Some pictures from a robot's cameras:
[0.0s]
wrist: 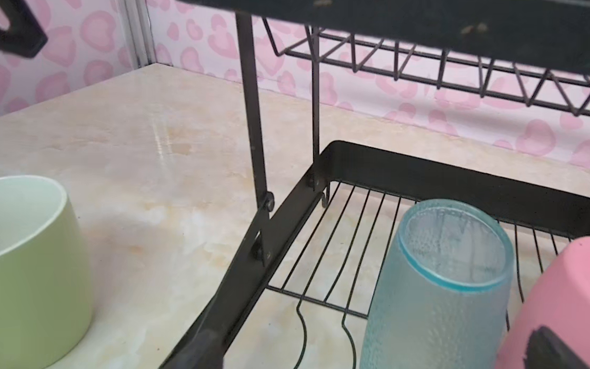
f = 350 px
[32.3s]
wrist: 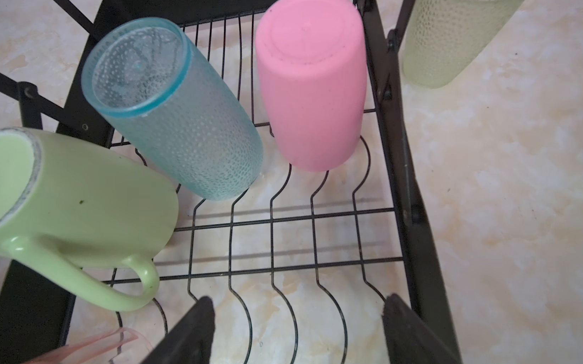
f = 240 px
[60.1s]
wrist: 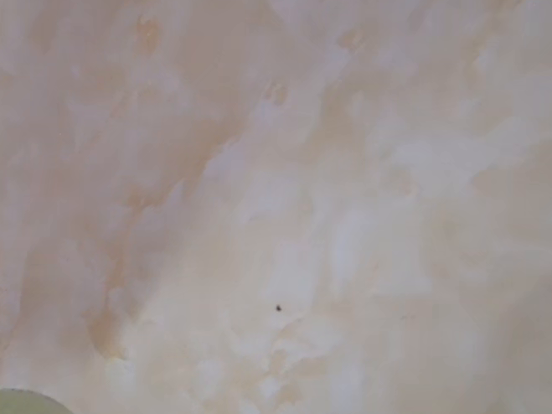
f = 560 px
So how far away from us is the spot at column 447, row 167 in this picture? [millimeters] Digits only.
210
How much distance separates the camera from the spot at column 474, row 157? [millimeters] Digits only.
209
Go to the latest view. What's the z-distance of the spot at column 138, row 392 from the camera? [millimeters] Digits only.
212
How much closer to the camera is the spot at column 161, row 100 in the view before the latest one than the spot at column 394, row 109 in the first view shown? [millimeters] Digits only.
491
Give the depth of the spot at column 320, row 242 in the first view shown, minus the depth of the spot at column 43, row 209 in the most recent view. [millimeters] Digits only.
136
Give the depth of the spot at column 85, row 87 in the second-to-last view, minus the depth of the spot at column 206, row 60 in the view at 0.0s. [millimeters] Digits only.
-641
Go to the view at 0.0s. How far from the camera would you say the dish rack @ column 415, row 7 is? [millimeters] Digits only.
93
